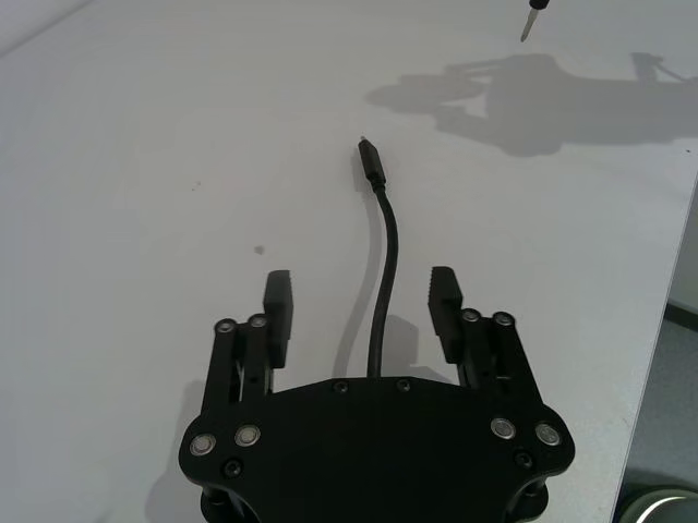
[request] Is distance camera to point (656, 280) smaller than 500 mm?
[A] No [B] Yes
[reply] [B] Yes
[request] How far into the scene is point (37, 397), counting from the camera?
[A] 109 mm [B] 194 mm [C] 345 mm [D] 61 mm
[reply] [B] 194 mm
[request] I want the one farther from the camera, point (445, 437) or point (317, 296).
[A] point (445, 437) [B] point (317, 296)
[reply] [B] point (317, 296)
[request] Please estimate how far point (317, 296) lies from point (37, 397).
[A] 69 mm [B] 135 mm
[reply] [B] 135 mm
